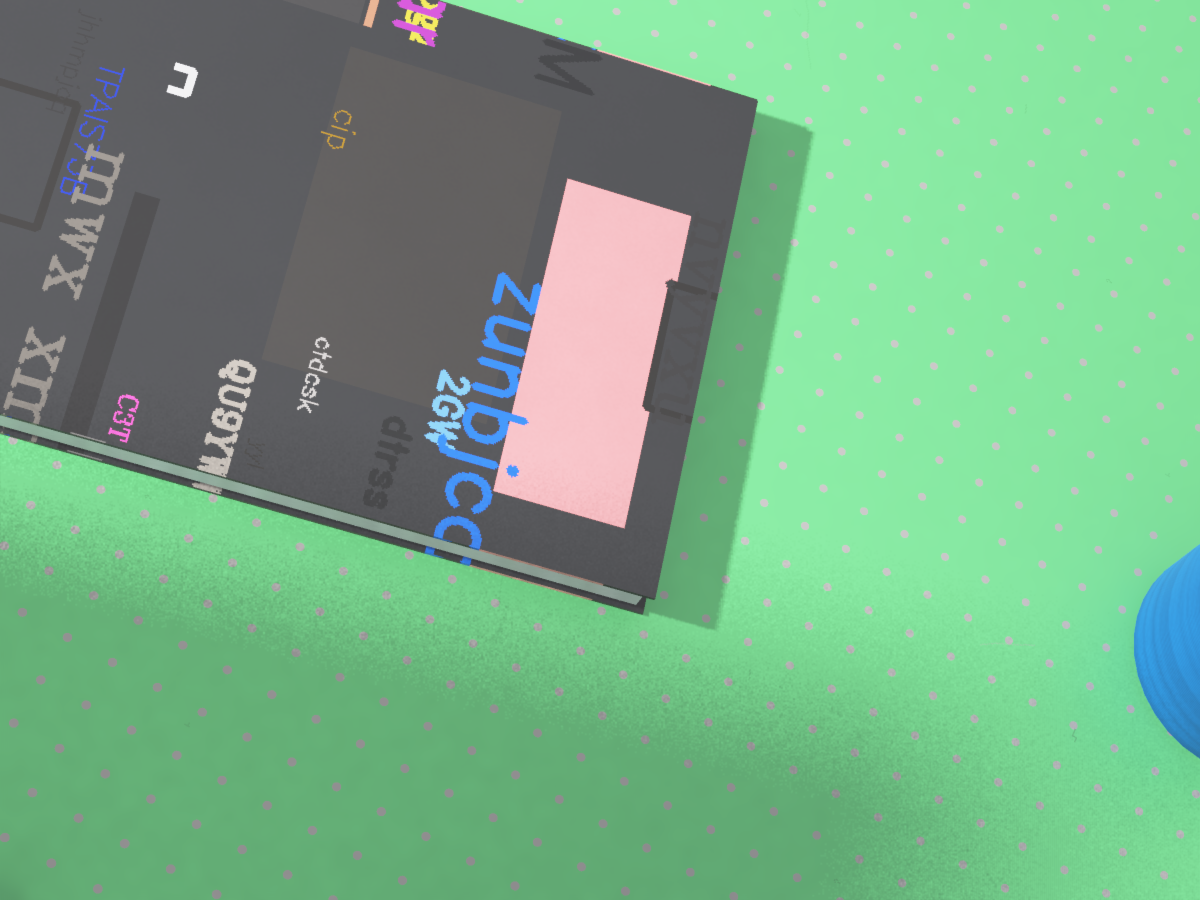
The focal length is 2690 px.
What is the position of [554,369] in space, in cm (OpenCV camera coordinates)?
(-1.0, -1.8, 59.0)

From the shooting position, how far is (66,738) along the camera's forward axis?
545mm

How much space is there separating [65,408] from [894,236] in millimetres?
201

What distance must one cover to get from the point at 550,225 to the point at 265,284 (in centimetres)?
6.7

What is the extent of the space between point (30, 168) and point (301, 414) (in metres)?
0.079

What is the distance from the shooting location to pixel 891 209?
25.17 inches

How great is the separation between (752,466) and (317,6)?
0.143 m

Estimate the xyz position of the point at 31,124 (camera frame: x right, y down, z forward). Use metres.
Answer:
(-0.123, -0.070, 0.581)

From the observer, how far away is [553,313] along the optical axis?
23.42 inches

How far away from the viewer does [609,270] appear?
0.602 meters

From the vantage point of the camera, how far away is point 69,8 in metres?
0.594

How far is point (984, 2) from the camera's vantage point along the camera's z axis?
26.31 inches

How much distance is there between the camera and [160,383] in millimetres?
566

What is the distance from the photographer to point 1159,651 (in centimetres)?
59.8

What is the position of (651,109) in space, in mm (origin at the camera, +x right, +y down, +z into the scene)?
(12, -79, 620)

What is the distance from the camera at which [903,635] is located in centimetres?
59.9

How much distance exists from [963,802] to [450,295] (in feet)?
0.518

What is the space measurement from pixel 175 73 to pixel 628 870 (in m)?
0.201
